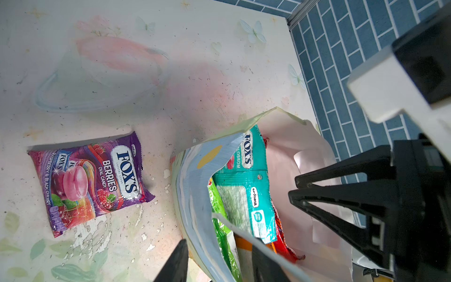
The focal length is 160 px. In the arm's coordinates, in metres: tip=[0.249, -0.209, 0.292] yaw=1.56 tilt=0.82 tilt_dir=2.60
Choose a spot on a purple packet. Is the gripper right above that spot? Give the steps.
Purple packet: at (90, 176)
Spot straight below the gripper: (157, 202)
Gap right in the image ≈ -0.116 m
Gap up in the image ≈ 0.047 m
Image right, in the arm's axes = (cos(yaw), sin(yaw)) = (cos(1.56), sin(1.56)) = (0.011, 1.000)
Image up, in the arm's axes = (-sin(yaw), cos(yaw)) = (-1.000, 0.011)
Move = gap right × image right + gap up × image up = -0.116 × (0.011, 1.000) + 0.047 × (-1.000, 0.011) = (-0.048, -0.115) m
Target = tip + move = (0.249, -0.209) + (-0.048, -0.115) = (0.201, -0.324) m
Length of the move = √((-0.048)² + (-0.115)²) = 0.125 m
Lined up (within 0.02 m)? 0.125 ≥ 0.02, so no
